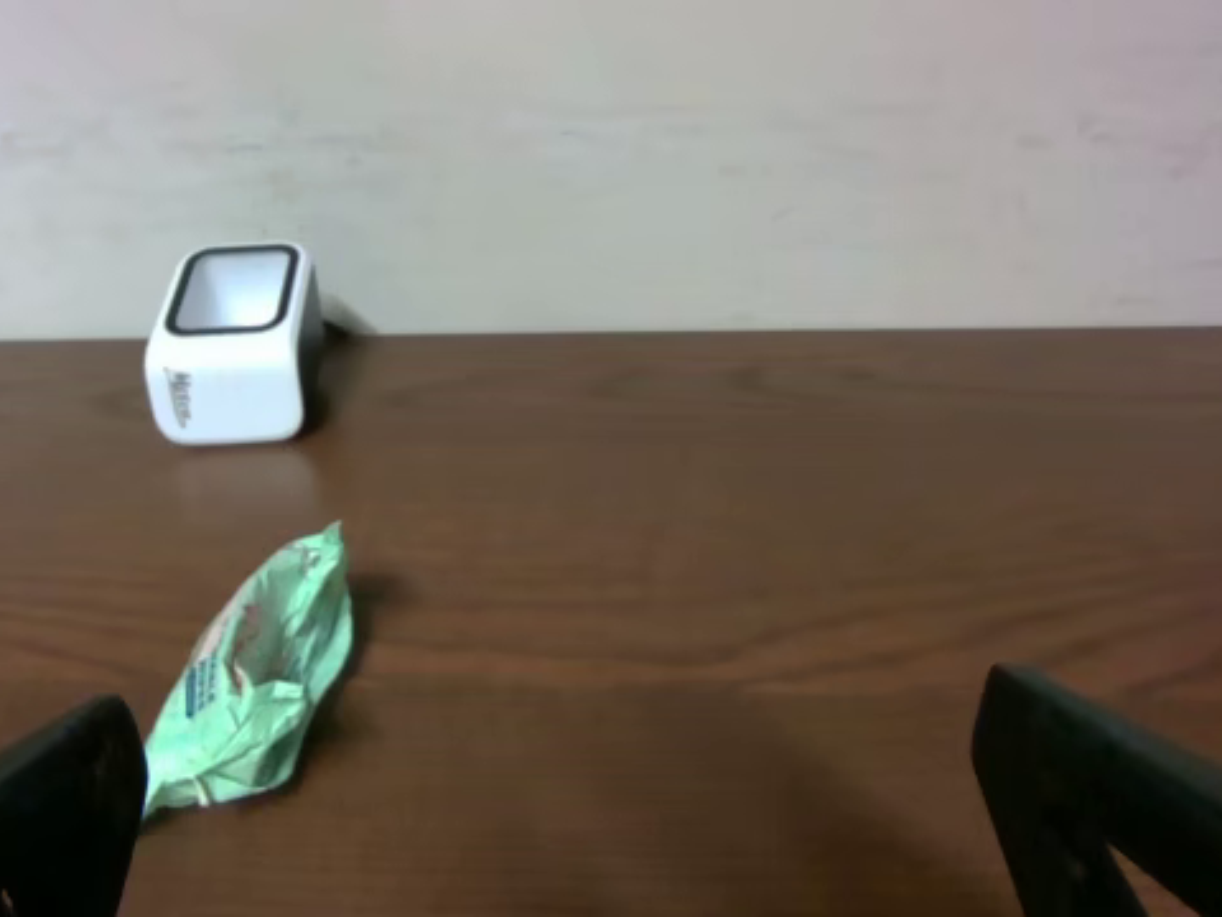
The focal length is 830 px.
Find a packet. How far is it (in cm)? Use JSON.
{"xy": [273, 648], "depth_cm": 29.0}
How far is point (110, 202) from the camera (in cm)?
58.5
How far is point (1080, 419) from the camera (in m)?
0.471
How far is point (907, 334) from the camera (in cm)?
57.7
